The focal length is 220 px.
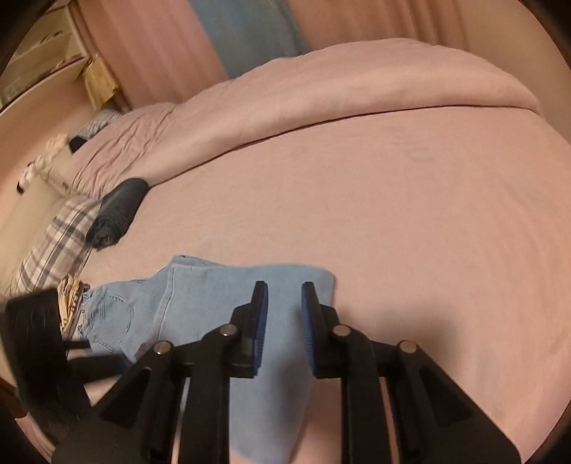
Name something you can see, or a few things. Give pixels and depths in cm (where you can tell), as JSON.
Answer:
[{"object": "plaid pillow", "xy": [57, 243]}, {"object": "pink bed sheet", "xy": [393, 214], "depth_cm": 21.7}, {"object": "dark rolled garment", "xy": [117, 214], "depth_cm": 45.4}, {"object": "jeans", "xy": [200, 300], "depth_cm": 22.4}, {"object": "bunched pink duvet", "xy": [321, 96], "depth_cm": 37.1}, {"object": "patterned cloth", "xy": [71, 300]}]

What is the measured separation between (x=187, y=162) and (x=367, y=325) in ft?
1.759

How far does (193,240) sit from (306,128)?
313 mm

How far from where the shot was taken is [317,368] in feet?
0.217

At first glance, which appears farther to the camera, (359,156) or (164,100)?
(164,100)

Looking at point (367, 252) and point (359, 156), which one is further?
point (359, 156)

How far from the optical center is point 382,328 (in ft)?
0.497

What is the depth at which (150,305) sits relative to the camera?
0.252 metres

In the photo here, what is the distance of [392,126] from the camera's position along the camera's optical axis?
32.1cm

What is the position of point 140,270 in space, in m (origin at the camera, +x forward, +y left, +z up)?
(0.343, 0.273, -0.071)

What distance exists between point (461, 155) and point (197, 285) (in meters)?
0.397

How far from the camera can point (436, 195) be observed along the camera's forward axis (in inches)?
8.16

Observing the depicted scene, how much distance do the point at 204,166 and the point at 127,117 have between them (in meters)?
0.851

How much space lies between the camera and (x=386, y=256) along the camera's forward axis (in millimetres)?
192

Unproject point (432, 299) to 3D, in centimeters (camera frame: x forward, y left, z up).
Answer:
(14.6, -12.2, -5.6)

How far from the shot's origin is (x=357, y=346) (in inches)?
2.61

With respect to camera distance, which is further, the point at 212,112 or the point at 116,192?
the point at 212,112

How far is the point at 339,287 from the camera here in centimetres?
19.1
